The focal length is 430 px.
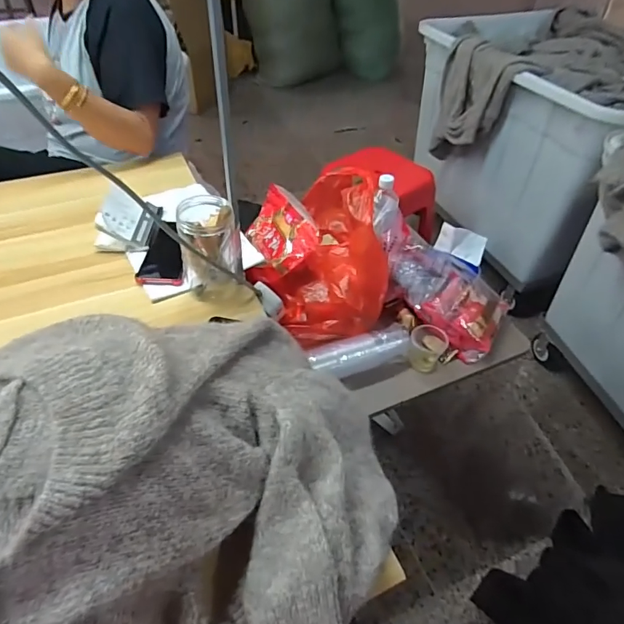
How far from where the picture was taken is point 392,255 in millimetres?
901

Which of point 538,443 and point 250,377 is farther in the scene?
point 538,443

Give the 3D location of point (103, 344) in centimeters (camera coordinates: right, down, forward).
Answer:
(-20.2, 3.1, 41.6)

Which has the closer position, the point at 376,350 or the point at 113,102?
the point at 376,350

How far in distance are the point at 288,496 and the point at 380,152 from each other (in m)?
1.20

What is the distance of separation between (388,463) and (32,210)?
1121 millimetres

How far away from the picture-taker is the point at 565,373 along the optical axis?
54.84 inches

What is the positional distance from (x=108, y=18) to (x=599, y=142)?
1.14m

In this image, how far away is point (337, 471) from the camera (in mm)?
450

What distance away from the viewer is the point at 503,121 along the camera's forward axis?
1339mm

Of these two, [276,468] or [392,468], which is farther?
[392,468]

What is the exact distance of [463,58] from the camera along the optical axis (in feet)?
4.40

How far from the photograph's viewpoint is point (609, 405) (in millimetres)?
1200

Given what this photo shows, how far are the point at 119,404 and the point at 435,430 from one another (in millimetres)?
1157

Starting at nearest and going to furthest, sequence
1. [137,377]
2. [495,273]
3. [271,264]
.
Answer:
1. [137,377]
2. [271,264]
3. [495,273]

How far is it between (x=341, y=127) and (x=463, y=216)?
1305 millimetres

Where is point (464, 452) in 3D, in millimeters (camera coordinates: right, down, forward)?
(458, 421, 1291)

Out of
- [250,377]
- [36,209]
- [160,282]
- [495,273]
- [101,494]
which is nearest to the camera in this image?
[101,494]

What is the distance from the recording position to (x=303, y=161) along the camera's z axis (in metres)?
2.29

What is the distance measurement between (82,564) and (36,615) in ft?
0.14

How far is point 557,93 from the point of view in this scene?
1118 millimetres

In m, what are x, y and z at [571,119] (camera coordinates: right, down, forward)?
(0.660, -0.489, 1.097)

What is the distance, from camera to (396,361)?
2.683 feet
